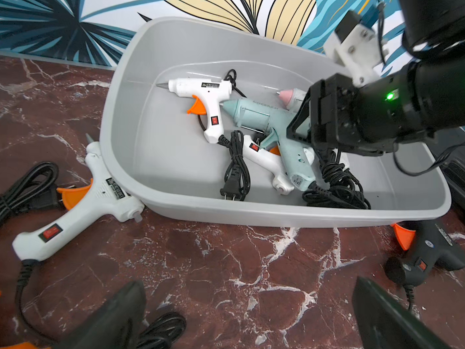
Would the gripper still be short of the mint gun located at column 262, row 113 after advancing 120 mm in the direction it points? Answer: Yes
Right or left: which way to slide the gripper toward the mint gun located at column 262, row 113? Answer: Right
